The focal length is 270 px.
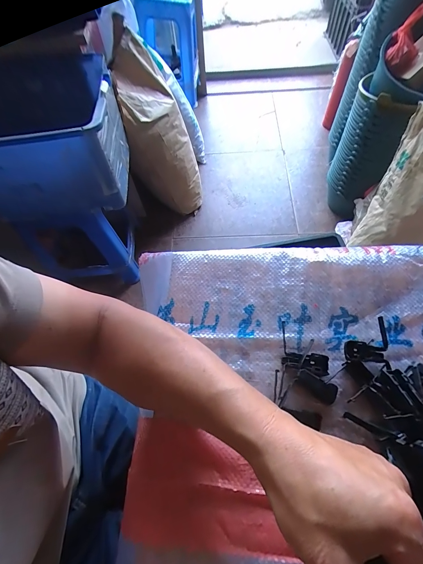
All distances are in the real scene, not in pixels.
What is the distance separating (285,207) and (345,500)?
55.29 inches

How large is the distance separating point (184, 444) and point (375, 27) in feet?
4.835

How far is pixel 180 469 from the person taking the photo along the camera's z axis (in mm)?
264

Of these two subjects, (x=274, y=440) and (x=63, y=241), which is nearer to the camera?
(x=274, y=440)

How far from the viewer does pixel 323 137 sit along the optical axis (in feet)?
5.601

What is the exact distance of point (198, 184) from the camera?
1335 mm

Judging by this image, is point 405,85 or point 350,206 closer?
point 405,85

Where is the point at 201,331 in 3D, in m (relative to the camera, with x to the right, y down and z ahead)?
(-0.012, 0.060, 0.328)

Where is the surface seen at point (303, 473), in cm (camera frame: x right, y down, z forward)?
(5.5, 11.5, 16.1)

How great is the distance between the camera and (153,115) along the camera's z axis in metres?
0.942

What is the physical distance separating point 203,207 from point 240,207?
0.202 m

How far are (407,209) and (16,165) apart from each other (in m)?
1.016

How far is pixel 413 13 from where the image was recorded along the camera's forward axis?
33.39 inches

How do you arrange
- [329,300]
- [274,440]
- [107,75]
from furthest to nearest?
[107,75]
[329,300]
[274,440]

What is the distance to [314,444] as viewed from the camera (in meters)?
0.174

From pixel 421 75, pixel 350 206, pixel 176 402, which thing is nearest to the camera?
pixel 176 402

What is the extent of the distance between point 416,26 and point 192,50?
4.563 feet

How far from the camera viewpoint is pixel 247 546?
237 millimetres

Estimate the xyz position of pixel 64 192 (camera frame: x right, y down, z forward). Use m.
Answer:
(-0.396, -0.240, 0.721)

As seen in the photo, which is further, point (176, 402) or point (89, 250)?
point (89, 250)

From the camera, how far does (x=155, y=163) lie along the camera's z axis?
42.57 inches

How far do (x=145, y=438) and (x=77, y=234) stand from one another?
0.843 m

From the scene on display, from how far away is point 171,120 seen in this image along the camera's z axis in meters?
1.056
